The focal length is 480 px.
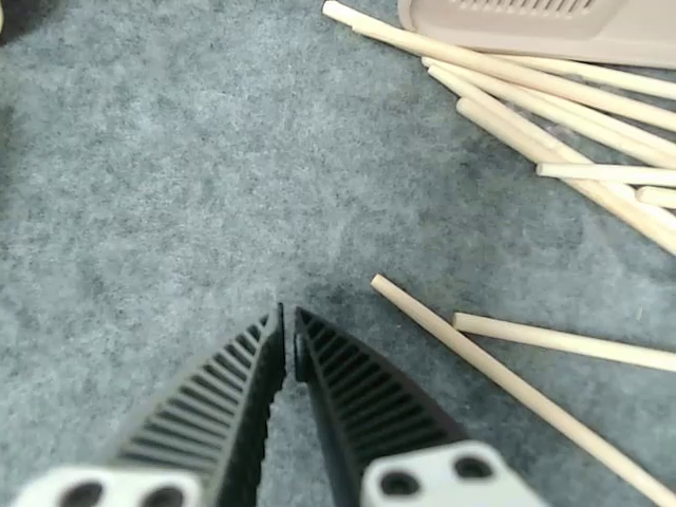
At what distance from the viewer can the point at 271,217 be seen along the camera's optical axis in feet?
0.540

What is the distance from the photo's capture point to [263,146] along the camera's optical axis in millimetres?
167

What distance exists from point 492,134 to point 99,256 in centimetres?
13.9

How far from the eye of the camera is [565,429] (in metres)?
0.143

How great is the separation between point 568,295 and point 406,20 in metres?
0.105

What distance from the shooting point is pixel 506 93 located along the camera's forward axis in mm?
158

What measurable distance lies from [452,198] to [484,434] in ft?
0.248

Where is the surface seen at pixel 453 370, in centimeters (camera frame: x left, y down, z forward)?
(-4.0, 3.8, 15.3)

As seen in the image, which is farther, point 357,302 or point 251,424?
point 357,302

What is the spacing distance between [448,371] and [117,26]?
0.544 feet

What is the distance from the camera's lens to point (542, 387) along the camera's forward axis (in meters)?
0.149

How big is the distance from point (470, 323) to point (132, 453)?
0.105 m

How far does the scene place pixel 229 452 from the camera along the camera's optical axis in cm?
8.1

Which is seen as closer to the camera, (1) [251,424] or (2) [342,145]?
(1) [251,424]

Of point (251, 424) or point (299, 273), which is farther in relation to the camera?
point (299, 273)

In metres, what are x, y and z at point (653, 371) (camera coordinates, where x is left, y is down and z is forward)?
(-0.100, 0.037, 0.148)

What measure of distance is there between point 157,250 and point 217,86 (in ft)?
0.201

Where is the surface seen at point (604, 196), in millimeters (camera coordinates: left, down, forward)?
(-85, -16, 149)

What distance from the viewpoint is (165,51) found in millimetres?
172

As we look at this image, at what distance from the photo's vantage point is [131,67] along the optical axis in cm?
17.2

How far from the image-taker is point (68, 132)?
17.0 cm
